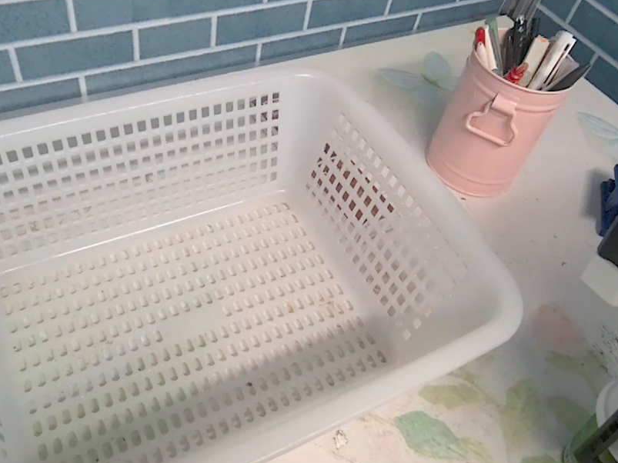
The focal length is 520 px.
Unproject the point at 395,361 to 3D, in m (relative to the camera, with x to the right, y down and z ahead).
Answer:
(0.064, 0.096, 0.403)

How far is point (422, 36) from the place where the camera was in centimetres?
71.8

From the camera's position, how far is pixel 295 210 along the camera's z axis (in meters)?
0.48

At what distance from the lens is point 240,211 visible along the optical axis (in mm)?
464

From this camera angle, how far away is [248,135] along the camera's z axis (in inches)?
17.56

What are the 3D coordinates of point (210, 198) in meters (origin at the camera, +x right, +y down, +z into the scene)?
(-0.090, -0.026, 0.455)

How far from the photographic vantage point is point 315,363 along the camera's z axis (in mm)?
388

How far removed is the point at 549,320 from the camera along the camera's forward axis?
46.4 cm

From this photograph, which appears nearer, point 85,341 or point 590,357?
point 85,341

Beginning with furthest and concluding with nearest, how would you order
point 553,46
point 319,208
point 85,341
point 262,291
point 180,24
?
point 180,24
point 553,46
point 319,208
point 262,291
point 85,341

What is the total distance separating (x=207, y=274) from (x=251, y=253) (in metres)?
0.04

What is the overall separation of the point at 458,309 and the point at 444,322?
0.052 feet

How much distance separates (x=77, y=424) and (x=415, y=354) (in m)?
0.24

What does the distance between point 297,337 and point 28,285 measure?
213mm

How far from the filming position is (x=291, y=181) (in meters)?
0.48

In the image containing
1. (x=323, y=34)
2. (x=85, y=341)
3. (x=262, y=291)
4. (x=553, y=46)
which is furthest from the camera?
(x=323, y=34)

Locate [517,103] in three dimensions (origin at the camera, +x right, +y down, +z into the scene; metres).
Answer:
(0.179, -0.103, 0.483)

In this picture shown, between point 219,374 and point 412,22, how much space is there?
0.58 metres

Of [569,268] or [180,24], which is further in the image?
[180,24]

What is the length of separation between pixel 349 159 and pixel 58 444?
0.929 feet

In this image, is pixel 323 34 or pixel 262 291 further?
pixel 323 34

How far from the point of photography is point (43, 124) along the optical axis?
0.35 metres

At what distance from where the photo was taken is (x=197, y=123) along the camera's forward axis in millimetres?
420
